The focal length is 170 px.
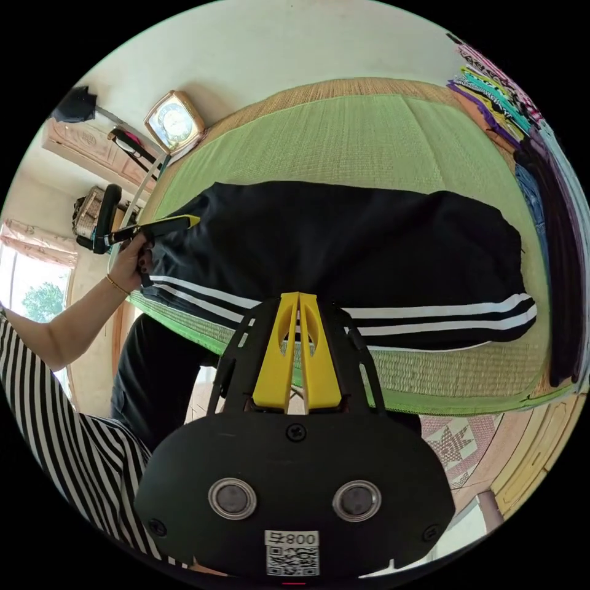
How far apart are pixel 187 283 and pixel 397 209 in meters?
0.464

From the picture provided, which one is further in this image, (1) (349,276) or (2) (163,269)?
(2) (163,269)

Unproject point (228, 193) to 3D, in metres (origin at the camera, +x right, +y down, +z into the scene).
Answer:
(-0.175, -0.270, 0.368)

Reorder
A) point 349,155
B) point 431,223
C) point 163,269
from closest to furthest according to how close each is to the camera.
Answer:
point 431,223, point 349,155, point 163,269

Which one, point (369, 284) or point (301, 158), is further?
point (301, 158)

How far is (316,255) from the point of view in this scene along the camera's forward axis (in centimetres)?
25.9

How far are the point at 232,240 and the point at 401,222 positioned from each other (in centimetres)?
31.5

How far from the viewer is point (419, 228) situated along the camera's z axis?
0.686 ft

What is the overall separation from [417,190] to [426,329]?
23.6 centimetres

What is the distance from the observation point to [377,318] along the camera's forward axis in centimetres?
21.9

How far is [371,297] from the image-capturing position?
0.739ft

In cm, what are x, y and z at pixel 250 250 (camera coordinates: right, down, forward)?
(-8.9, -9.3, 30.8)

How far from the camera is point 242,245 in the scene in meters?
0.318

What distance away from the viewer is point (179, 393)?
40.1 cm

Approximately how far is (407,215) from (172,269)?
0.559 meters

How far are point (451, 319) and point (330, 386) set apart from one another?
0.223 meters

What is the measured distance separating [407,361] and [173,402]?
56.2 centimetres

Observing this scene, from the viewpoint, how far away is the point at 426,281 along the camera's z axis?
19.9cm

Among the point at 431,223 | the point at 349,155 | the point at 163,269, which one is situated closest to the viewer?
the point at 431,223

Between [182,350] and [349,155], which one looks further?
[182,350]

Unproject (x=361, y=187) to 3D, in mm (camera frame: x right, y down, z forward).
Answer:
(114, -201, 259)

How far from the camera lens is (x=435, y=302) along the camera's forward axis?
190mm

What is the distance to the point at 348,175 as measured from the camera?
278mm
